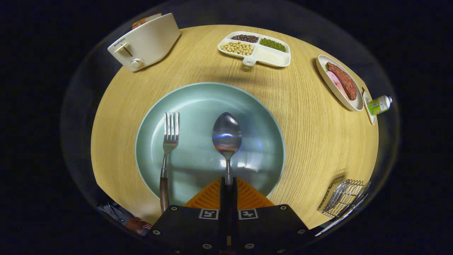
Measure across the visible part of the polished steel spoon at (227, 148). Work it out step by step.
Actual size ≈ 3.0 cm
Endpoints: (215, 148), (239, 148)
Size in pixels = 239 - 215 = 24 px
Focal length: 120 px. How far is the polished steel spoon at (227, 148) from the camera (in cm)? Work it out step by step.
Distance = focal length × actual size / size in pixels = 120 × 3.0 / 24 = 15.0 cm
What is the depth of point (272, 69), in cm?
18.6
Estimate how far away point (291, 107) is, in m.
0.174
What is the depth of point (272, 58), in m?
0.180
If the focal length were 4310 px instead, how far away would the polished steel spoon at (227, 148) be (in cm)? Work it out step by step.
Distance = focal length × actual size / size in pixels = 4310 × 3.0 / 24 = 538.8 cm
